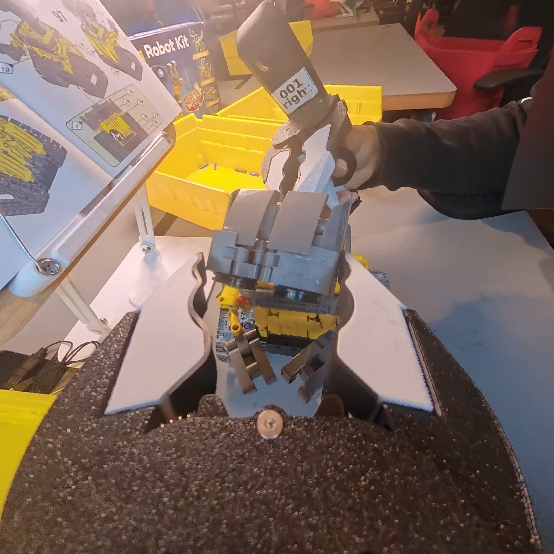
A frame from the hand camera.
Input: What depth does the camera see pixel column 185, row 361 at? Answer in centimeters. Number only.
Output: 7.0
Input: Guess how far pixel column 223, row 48 is from the lens. Answer in centimeters. Number only.
Output: 79.9
Input: how far away is pixel column 7, row 328 from the camera in this shot
Answer in centimeters. Number only.
Output: 13.7
Input: What's the distance to pixel column 275, row 526 from the camera position? Answer in centimeters. Number only.
Output: 3.9
Input: Give me the depth of pixel column 310, row 226. Answer in centimeters. Number only.
Output: 12.6
Input: Depth-wise, which is further back, pixel column 389, row 115 or pixel column 505, row 278?
Output: pixel column 389, row 115
Input: Between pixel column 7, row 328 and pixel column 310, row 226, what's the distance? Answer in centimeters. Number only.
Output: 18.6
